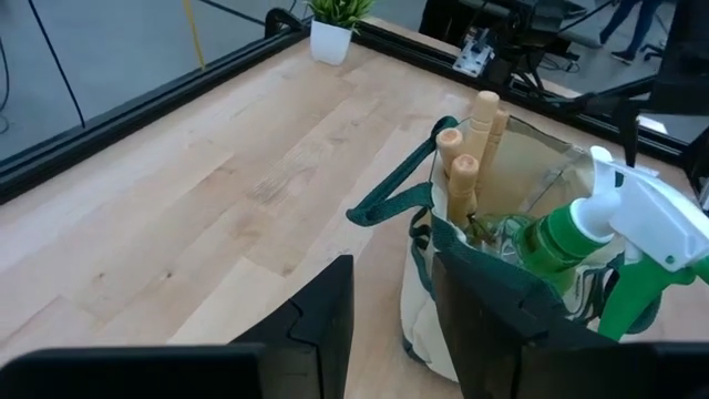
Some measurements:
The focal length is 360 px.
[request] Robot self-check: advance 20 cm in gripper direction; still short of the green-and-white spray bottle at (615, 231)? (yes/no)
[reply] no
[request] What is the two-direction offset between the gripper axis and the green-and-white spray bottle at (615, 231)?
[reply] Move 12.6 cm right and 2.3 cm down.
